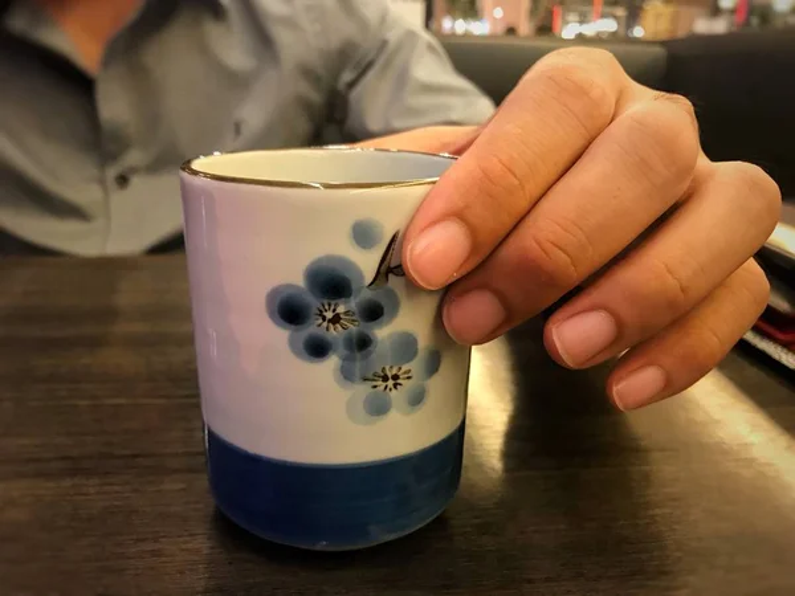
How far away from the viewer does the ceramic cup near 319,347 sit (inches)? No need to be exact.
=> The ceramic cup near 319,347 has a depth from the camera of 11 in.
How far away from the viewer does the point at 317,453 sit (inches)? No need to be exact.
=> The point at 317,453 has a depth from the camera of 11 in.
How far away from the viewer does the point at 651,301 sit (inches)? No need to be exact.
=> The point at 651,301 has a depth from the camera of 12 in.
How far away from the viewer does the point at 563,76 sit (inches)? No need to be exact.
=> The point at 563,76 has a depth from the camera of 13 in.
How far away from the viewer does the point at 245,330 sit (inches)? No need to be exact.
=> The point at 245,330 has a depth from the camera of 11 in.
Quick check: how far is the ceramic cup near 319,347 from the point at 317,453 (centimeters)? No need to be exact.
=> The point at 317,453 lies at a distance from the ceramic cup near 319,347 of about 3 cm.
